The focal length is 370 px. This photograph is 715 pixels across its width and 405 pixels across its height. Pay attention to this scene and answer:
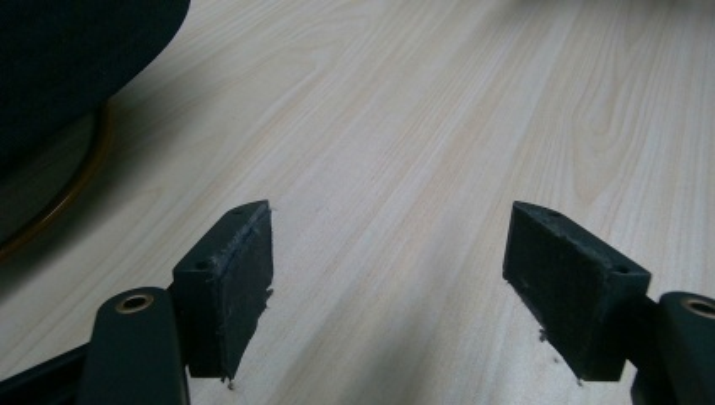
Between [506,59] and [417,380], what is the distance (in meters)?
0.20

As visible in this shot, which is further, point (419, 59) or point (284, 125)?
point (419, 59)

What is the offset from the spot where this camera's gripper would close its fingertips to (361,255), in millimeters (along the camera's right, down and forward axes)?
(-8, 14, 37)

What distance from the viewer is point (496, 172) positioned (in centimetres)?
17.9

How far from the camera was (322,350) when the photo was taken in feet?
0.42

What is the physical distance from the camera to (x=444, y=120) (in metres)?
0.20

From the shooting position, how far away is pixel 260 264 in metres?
0.09

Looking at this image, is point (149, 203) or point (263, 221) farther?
point (149, 203)

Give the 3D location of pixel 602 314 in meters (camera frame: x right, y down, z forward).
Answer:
(0.045, 0.020, 0.067)

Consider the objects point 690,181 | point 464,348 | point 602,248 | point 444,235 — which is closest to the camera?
point 602,248

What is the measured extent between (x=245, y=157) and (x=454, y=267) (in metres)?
0.11

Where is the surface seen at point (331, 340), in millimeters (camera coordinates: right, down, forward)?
(-9, 49, 131)

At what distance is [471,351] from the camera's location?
0.427 feet

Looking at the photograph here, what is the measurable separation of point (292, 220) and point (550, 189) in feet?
0.40

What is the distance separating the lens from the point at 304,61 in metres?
0.22

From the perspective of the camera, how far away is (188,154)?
0.583 ft

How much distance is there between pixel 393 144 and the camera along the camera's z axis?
0.19m

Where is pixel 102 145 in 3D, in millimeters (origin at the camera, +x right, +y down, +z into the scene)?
(-124, -27, 175)

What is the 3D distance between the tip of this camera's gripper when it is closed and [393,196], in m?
0.06

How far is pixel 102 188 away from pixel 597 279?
0.19 m

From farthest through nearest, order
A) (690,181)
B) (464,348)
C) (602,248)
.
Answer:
(690,181), (464,348), (602,248)

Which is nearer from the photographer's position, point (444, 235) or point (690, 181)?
point (444, 235)

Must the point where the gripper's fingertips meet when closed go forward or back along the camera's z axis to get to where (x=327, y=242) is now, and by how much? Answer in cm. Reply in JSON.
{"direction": "forward", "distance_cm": 4.0}

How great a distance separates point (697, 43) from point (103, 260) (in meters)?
0.38

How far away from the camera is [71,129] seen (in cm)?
18.4

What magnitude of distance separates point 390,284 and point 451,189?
0.185 ft

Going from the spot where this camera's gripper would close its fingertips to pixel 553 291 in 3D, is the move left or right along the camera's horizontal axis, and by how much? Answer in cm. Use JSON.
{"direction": "right", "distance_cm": 3.3}
